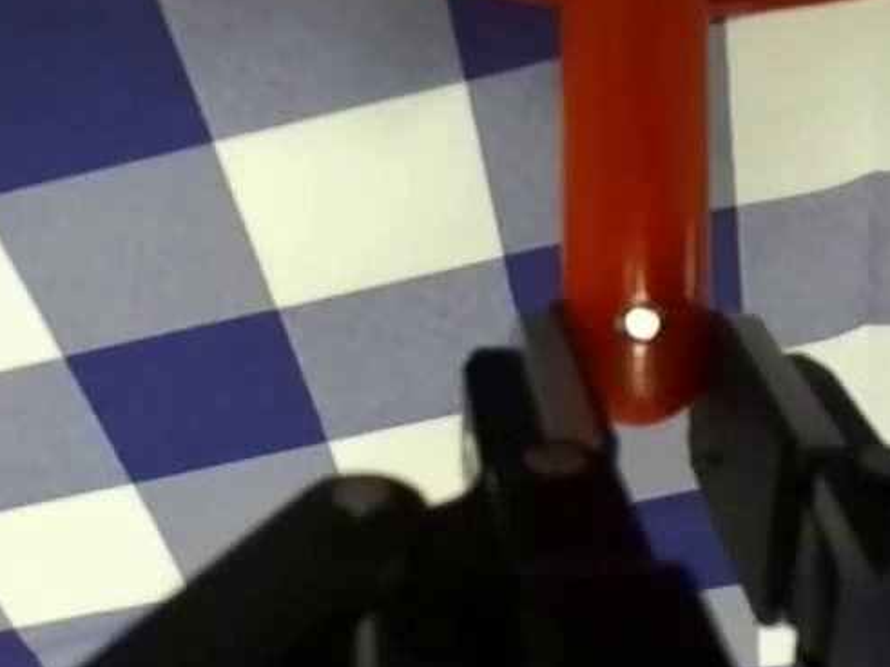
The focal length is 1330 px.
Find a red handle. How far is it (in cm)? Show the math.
Location: (635, 13)
Opposite edges: (562, 48), (706, 48)
Size in pixels = 706 - 562 = 144 px
Real size ≈ 1.7 cm
Depth = focal length * real size / size in pixels = 1330 * 1.7 / 144 = 15.7 cm
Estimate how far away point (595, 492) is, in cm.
12.3
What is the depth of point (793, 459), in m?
0.132
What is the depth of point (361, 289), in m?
0.251
